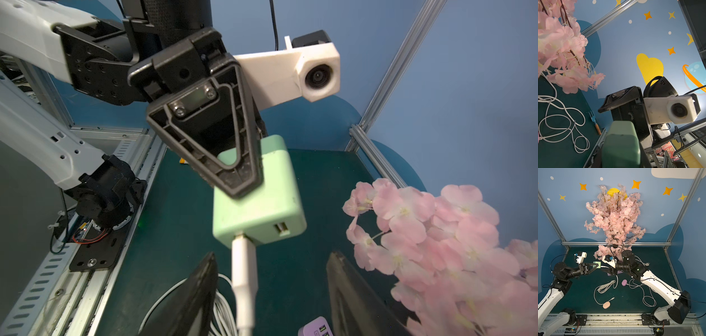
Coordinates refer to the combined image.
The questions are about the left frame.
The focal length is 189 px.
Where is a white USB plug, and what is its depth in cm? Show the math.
Location: (244, 262)
Endpoints: (231, 286), (258, 285)
Apparent size = √((258 − 231)² + (286 − 285)²) = 27 px
Physical size ≈ 1.2 cm
Depth = focal length × physical size / apparent size = 189 × 1.2 / 27 = 8.4 cm
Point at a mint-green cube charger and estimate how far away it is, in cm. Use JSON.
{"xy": [256, 209], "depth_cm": 8.4}
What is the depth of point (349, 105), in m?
0.724
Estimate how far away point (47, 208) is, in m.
0.415
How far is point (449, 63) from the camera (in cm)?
51.1
